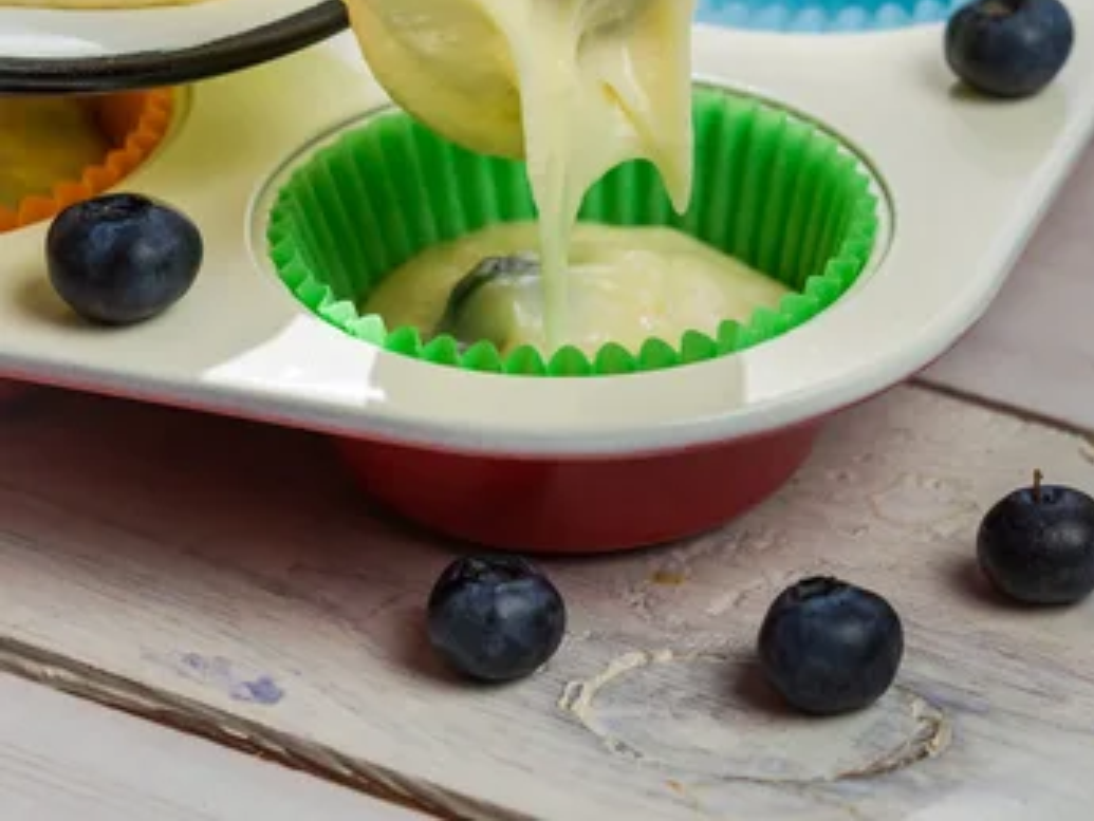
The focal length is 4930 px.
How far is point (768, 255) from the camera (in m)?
0.601
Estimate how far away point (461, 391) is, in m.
0.528
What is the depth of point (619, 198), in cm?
61.0
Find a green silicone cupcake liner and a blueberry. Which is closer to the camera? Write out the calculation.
Green silicone cupcake liner: pixel (464, 191), depth ≈ 60.1 cm
Blueberry: pixel (122, 258), depth ≈ 53.8 cm
Comparison: 53.8 < 60.1
Answer: blueberry
